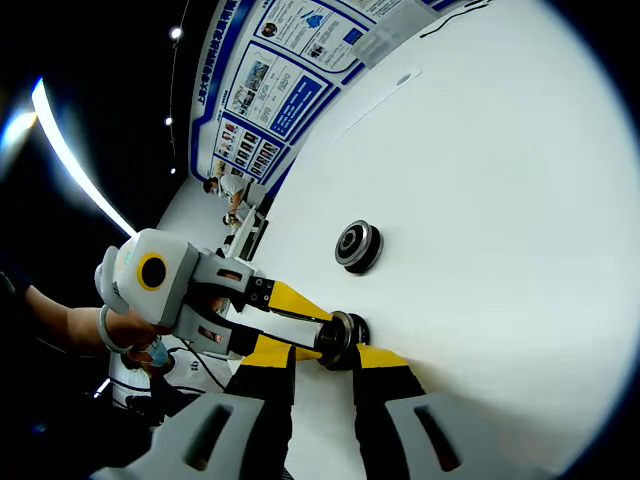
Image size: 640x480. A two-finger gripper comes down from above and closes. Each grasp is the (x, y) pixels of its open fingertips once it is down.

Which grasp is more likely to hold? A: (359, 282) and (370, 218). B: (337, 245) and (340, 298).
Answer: A

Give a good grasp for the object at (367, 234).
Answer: [[335, 268], [394, 221]]

